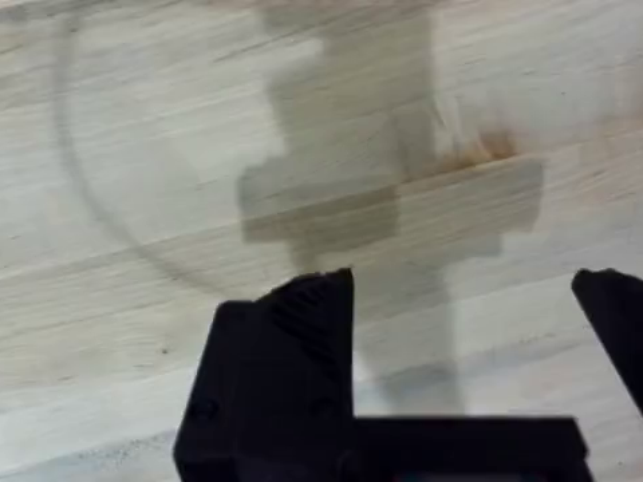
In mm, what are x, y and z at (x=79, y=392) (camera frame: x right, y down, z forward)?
(-163, 103, 341)

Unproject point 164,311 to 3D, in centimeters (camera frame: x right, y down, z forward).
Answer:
(-10.1, 4.6, 32.3)

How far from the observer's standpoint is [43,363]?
1.087ft

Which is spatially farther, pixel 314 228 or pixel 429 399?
pixel 429 399

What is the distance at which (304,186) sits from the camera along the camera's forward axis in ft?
0.976

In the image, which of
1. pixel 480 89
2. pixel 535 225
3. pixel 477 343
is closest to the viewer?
pixel 480 89

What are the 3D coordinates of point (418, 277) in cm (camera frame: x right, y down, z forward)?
(6.6, 2.5, 32.4)

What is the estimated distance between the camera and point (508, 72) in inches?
10.99

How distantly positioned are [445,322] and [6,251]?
28.1 cm

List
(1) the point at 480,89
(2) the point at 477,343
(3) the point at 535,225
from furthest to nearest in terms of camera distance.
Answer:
(2) the point at 477,343 → (3) the point at 535,225 → (1) the point at 480,89

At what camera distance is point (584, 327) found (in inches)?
13.58

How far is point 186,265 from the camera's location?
31.2cm

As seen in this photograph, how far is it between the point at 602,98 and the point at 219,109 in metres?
0.229

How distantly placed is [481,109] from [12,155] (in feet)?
0.880

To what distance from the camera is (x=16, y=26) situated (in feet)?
0.854

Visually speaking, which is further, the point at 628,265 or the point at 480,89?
the point at 628,265

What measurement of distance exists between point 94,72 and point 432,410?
0.315 meters

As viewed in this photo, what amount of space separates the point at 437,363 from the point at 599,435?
16.5 centimetres

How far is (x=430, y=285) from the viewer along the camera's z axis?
0.326 m

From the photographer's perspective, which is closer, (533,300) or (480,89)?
(480,89)

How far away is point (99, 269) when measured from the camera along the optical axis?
1.017 feet

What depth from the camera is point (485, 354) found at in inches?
13.77

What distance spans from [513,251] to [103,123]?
0.263 m
